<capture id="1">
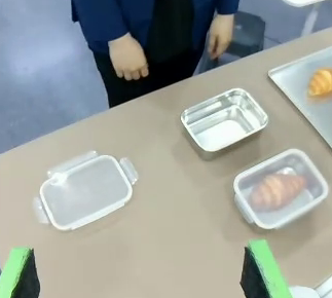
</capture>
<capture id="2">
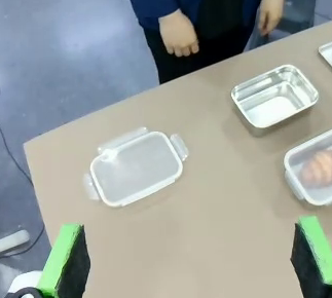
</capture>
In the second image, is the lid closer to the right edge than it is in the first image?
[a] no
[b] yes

[b]

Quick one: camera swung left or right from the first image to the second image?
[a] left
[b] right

[a]

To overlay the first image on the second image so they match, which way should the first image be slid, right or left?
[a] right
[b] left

[a]

